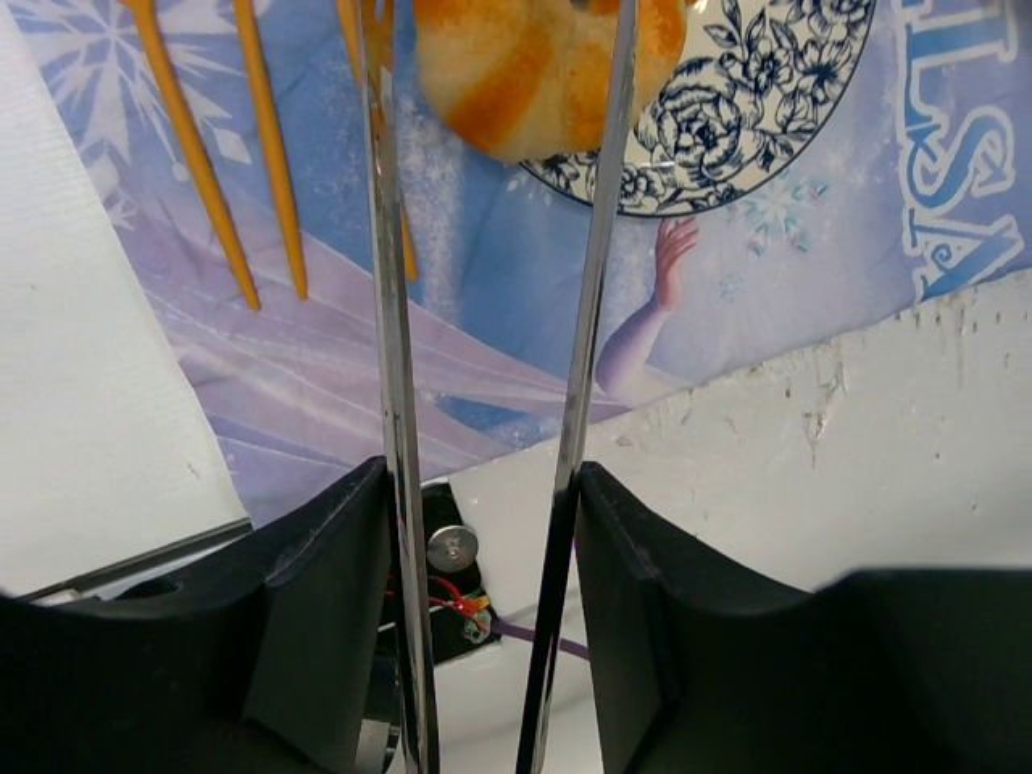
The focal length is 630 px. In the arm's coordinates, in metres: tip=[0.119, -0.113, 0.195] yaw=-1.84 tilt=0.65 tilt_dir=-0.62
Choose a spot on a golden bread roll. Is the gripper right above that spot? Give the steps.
Golden bread roll: pixel (513, 71)
Spot straight below the gripper: (409, 331)
Offset right in the picture ~ 0.035 m
Offset up in the picture ~ 0.108 m
Picture right, in the arm's axes = (cos(yaw), sin(yaw)) = (cos(-1.84), sin(-1.84)) = (-0.266, -0.964)
Picture up, in the arm's axes = (-sin(yaw), cos(yaw)) = (0.964, -0.266)
Move = offset right * picture right + offset up * picture up = 0.035 * (-0.266, -0.964) + 0.108 * (0.964, -0.266) = (0.095, -0.062) m
Target = tip + move = (0.119, -0.113) + (0.095, -0.062) = (0.214, -0.175) m
Length of the move = sqrt(0.095**2 + (-0.062)**2) = 0.113 m
Lined up (within 0.02 m)? 0.113 >= 0.02, so no
